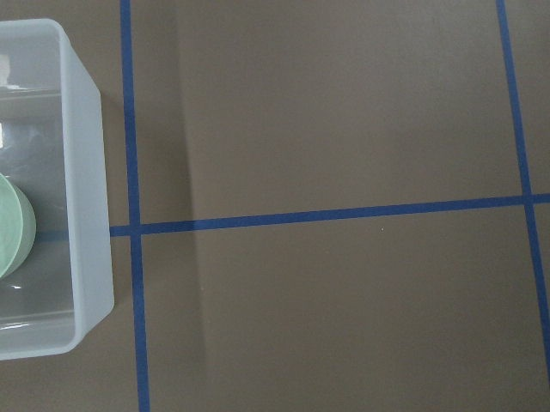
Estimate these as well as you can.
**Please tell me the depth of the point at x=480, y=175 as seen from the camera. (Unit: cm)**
That's 41.1 centimetres.

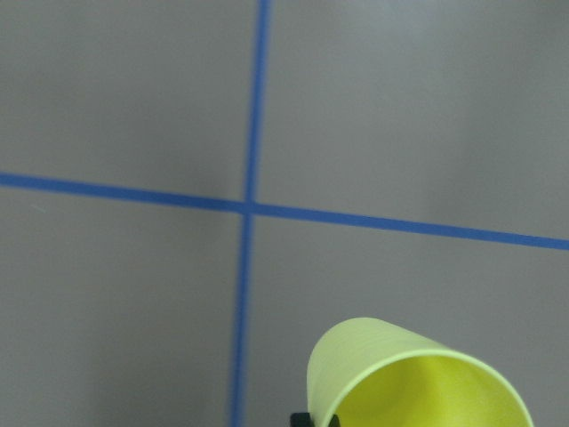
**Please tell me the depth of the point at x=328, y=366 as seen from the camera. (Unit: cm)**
That's 17.6 centimetres.

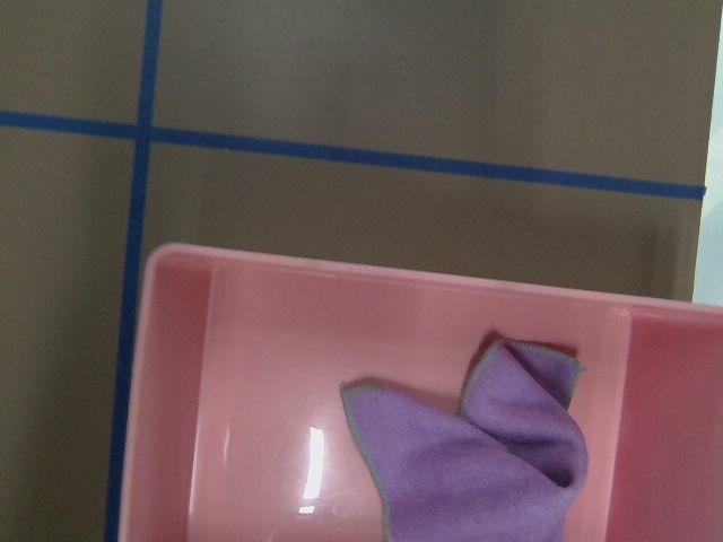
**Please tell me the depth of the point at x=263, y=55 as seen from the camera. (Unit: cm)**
That's 36.2 centimetres.

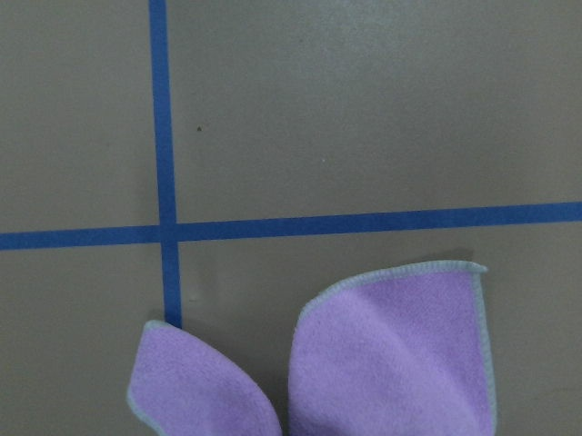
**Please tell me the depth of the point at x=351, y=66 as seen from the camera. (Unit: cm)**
That's 22.6 centimetres.

